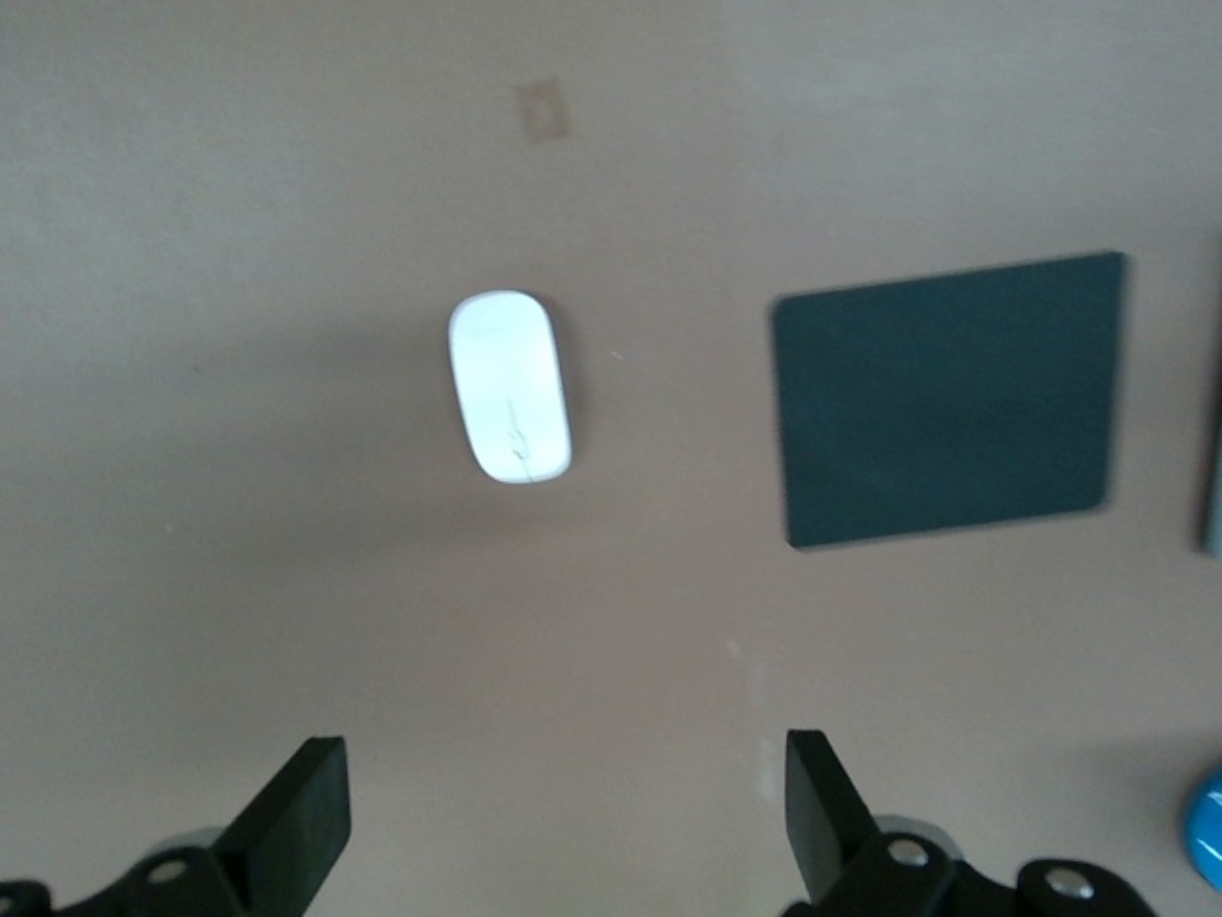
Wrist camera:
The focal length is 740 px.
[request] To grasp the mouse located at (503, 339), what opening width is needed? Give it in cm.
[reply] Around 6.1 centimeters
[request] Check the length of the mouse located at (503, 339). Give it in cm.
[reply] Around 11.5 centimeters
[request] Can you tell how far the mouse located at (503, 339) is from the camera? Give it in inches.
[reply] Around 16.8 inches
